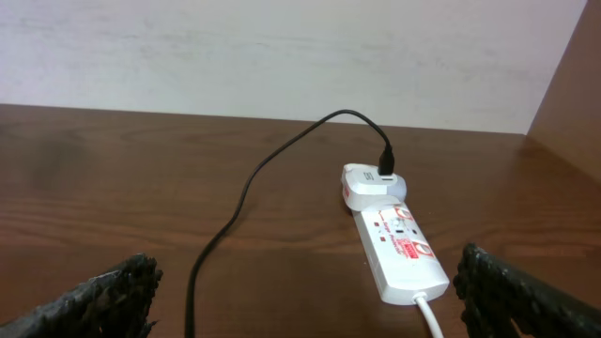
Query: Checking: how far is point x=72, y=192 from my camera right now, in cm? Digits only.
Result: 37
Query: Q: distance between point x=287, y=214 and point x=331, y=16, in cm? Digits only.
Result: 36
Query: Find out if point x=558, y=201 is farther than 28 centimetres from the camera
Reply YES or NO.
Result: YES.
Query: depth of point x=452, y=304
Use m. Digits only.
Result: 0.28
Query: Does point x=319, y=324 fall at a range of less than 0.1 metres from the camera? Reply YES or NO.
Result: NO.
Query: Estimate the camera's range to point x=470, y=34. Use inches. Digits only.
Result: 22
